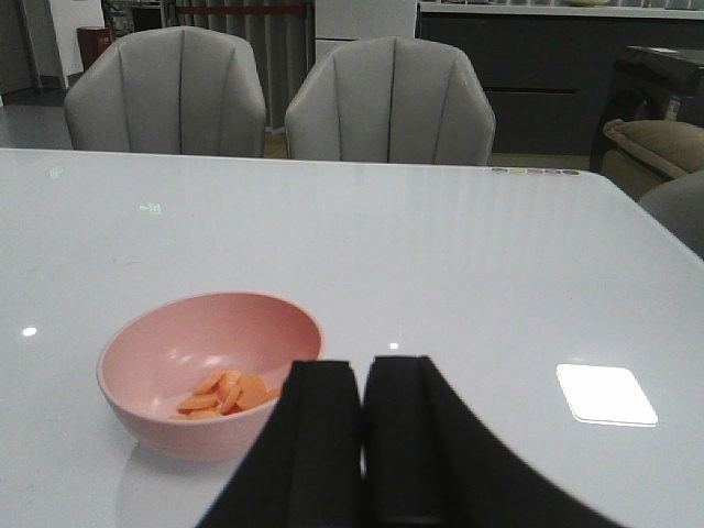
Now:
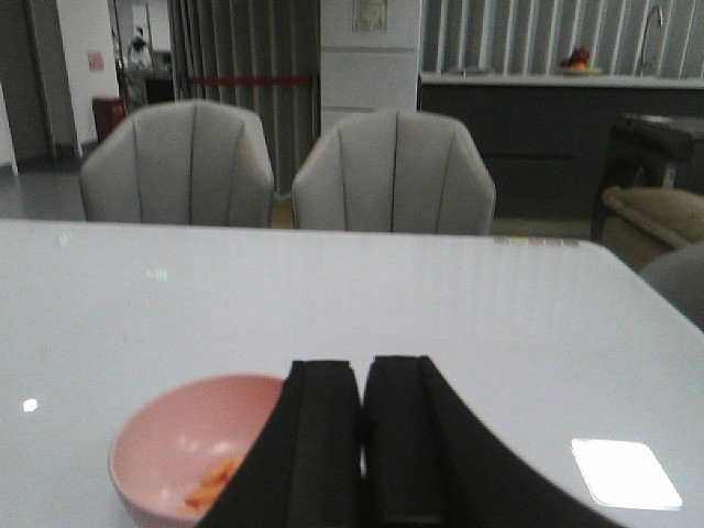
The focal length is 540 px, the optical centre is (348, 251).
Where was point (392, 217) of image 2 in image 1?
[388, 147]
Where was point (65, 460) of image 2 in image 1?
[57, 375]
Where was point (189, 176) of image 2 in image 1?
[179, 105]
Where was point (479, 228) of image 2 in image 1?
[477, 158]
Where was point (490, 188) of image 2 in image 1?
[490, 119]
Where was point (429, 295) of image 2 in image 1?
[424, 222]
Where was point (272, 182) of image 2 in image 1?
[264, 111]
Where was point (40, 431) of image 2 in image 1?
[30, 348]
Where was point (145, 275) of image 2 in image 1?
[135, 201]
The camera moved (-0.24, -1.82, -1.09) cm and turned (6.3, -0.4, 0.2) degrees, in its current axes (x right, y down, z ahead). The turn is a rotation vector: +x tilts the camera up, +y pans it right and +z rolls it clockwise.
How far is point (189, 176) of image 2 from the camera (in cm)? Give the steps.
In image 1: (179, 105)
Lens distortion: small
With the camera's turn undone = (179, 105) rotated by (-6.3, 0.4, -0.2) degrees = (187, 168)
Parallax in y = 168 - 176 = -8 px, too small to triangulate
Estimated depth: about 140.7 cm
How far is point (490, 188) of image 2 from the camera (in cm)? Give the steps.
In image 1: (490, 119)
Lens distortion: small
With the camera's turn undone = (490, 119) rotated by (-6.3, 0.4, -0.2) degrees = (491, 180)
Parallax in y = 180 - 188 = -8 px, too small to triangulate
Estimated depth: about 119.5 cm
